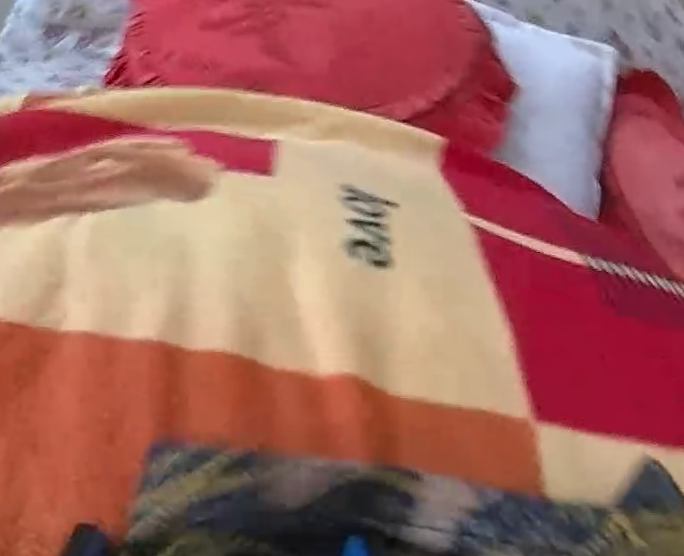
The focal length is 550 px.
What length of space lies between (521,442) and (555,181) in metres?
0.546

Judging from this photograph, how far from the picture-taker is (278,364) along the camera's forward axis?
0.148 metres

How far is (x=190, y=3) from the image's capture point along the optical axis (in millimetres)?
539

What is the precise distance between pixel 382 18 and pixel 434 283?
415 mm

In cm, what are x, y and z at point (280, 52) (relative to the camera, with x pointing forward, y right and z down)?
(51.0, -4.9, -22.5)

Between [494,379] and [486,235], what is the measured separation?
0.101 m

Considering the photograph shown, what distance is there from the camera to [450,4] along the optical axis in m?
0.526

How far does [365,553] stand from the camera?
101 millimetres

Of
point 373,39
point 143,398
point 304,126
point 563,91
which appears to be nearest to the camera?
point 143,398

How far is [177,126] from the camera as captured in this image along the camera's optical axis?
0.891 feet

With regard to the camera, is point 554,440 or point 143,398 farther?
point 554,440

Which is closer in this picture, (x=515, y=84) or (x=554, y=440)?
(x=554, y=440)

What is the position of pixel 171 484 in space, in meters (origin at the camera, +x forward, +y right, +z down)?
(0.110, -0.037, 0.045)

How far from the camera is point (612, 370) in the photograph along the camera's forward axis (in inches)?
8.03

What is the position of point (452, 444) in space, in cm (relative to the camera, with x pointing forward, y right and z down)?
(14.6, 3.2, 4.4)

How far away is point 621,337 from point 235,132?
0.208 meters

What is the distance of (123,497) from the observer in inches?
4.33

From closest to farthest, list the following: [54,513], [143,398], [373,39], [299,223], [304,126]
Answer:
[54,513]
[143,398]
[299,223]
[304,126]
[373,39]

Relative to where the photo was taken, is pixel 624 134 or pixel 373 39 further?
pixel 624 134

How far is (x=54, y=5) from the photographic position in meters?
0.611

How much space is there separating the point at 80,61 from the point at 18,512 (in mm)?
690

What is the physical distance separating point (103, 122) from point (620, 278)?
0.936 ft

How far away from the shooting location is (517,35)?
651 millimetres
